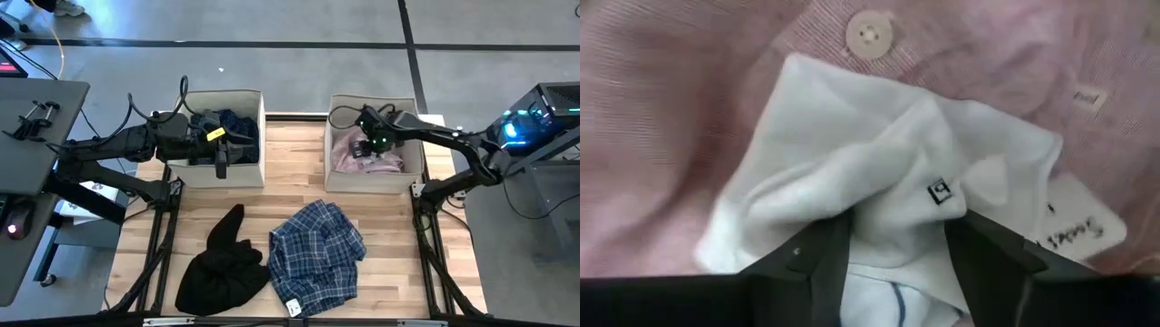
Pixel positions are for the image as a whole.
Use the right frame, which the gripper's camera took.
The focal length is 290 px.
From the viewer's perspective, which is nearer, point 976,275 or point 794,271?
point 794,271

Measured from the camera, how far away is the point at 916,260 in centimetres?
10.1

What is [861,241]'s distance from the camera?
0.324 feet

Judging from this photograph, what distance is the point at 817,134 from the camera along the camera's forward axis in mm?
99

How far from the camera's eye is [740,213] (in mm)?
96

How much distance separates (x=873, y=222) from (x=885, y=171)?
0.056 ft

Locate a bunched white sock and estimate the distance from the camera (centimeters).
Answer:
(888, 173), 9.0 centimeters

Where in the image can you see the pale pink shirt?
(688, 82)

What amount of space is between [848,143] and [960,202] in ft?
0.134

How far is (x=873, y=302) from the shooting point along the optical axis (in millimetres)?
101

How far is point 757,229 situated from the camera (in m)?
0.090

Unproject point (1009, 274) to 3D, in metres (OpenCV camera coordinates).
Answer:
(0.030, 0.025, 0.066)

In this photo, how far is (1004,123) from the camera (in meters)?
0.108

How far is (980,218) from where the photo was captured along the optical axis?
9.0cm

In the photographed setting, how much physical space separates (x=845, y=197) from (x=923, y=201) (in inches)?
0.97

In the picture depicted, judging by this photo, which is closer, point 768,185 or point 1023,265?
point 1023,265

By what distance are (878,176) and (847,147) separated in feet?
0.042

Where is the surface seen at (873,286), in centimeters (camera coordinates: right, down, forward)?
(-0.1, 4.2, 10.0)
